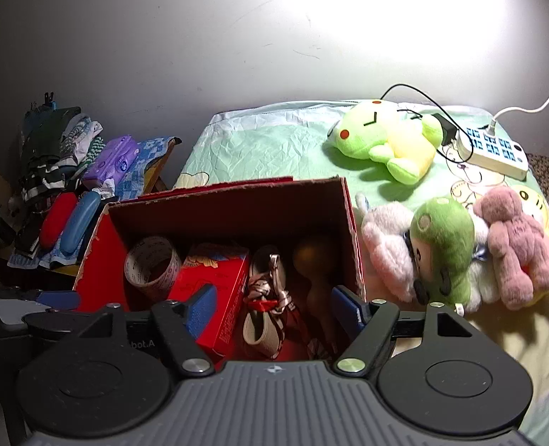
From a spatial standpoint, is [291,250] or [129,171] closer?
[291,250]

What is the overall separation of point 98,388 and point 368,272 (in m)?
0.326

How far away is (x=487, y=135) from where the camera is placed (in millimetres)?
393

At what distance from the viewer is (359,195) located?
1.181 ft

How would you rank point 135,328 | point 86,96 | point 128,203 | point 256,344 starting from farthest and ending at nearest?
point 86,96 → point 128,203 → point 256,344 → point 135,328

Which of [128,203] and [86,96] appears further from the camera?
[86,96]

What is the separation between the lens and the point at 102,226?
27.8 centimetres

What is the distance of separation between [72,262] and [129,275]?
0.270m

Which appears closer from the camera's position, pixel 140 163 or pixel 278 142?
pixel 278 142

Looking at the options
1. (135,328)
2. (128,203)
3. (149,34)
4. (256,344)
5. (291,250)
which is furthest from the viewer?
(149,34)

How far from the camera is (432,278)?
233 mm

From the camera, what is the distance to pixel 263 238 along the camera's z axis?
337 mm

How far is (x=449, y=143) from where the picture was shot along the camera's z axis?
1.452 ft

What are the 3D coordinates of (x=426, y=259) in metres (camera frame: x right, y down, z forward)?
(0.154, 0.037, 0.236)

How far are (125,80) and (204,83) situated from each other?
247 mm

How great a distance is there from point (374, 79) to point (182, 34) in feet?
1.540

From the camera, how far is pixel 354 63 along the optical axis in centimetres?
50.9

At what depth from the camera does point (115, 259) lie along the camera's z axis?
0.976 ft

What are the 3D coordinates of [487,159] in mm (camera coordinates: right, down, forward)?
(404, -120, 373)

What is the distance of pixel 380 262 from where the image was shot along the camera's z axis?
10.02 inches

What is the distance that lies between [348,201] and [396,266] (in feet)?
0.264

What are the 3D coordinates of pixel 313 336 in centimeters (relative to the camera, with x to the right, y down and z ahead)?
(4.4, 12.6, 27.5)

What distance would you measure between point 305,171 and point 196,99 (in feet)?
1.299
